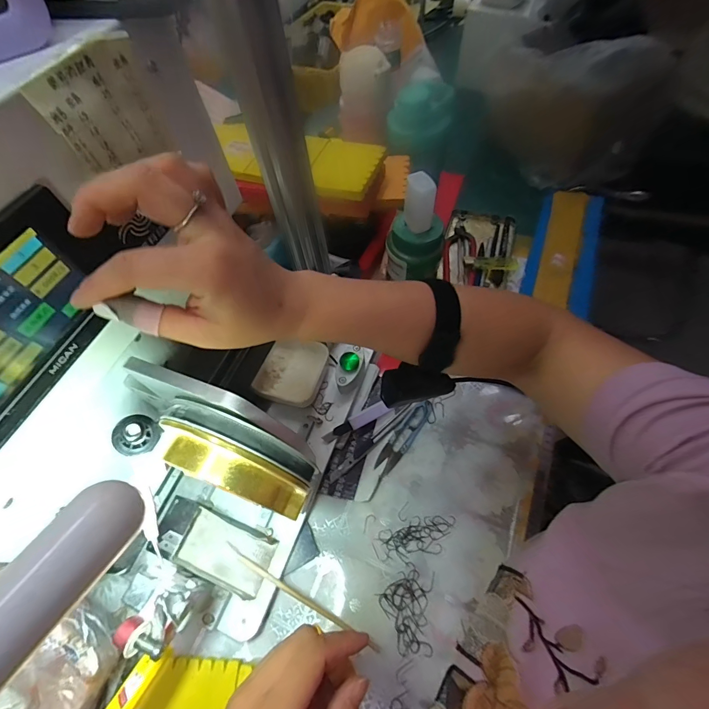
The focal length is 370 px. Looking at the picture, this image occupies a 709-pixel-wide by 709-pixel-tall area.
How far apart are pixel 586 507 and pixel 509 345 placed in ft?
0.41

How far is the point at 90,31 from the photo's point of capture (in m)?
0.21

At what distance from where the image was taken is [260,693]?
0.20 m

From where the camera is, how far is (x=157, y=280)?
189 millimetres

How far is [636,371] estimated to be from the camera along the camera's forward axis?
10.07 inches

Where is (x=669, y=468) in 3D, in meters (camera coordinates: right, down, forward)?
(0.178, 0.064, 0.206)

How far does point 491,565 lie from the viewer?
0.35 meters

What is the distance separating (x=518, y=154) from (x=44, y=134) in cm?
57.6

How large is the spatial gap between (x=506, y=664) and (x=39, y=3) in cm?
46.5

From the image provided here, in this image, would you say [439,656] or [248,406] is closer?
[248,406]

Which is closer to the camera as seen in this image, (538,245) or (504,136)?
(538,245)

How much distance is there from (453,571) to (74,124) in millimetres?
446

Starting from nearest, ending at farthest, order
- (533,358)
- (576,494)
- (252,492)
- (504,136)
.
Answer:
(252,492), (533,358), (576,494), (504,136)

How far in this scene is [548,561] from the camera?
0.28m

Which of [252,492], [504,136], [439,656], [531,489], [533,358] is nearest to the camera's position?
[252,492]

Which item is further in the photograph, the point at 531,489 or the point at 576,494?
the point at 576,494

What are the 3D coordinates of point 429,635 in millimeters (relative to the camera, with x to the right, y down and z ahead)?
(67, 253, 329)

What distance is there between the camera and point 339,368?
16.62 inches

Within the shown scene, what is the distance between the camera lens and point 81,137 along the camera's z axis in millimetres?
208

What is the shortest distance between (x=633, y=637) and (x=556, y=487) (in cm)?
31.0

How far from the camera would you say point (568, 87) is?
1.492ft

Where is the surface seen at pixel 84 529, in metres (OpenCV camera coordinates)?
(-0.084, 0.054, 0.114)

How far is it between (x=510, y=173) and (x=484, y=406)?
15.20 inches
